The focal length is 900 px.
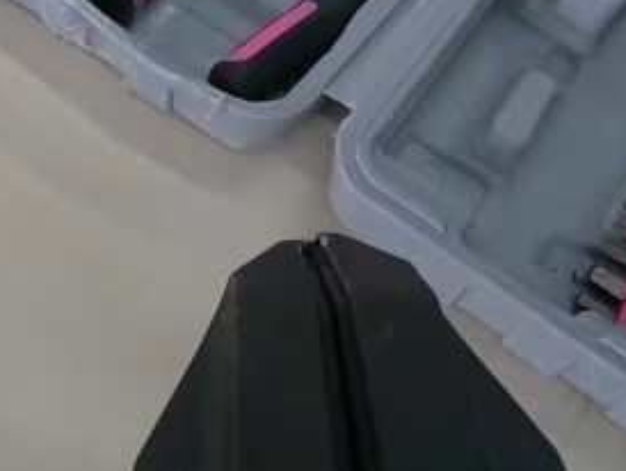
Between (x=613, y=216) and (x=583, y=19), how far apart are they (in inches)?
2.28

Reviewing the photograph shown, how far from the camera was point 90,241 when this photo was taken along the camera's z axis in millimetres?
190

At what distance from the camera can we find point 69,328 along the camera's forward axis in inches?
7.09

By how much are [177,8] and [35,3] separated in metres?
0.035

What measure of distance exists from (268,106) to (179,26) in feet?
0.131

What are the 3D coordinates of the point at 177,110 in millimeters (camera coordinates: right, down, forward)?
(-30, -27, 196)

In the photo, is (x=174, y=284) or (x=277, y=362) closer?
(x=277, y=362)

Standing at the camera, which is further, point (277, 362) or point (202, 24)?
point (202, 24)

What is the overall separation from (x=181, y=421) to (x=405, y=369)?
1.8 centimetres

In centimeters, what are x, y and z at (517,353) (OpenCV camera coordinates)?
(4.3, 2.5, 19.5)

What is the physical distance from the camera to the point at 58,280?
7.25 inches

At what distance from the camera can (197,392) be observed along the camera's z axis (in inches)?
2.79

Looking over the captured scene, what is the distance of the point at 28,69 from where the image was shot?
0.678 feet

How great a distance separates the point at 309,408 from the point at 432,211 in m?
0.137

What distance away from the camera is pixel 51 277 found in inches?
7.24

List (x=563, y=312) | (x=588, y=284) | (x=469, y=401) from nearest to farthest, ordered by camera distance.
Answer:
(x=469, y=401), (x=563, y=312), (x=588, y=284)

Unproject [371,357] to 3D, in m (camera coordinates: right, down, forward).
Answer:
(0.004, 0.009, 0.070)

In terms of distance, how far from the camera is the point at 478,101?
0.220 meters

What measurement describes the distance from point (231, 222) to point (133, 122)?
0.034 m

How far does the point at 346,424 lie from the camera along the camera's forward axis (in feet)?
0.218

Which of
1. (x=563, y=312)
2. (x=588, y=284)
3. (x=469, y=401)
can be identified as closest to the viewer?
(x=469, y=401)

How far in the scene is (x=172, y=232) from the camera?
0.641 ft

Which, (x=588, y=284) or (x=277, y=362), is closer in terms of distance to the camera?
(x=277, y=362)
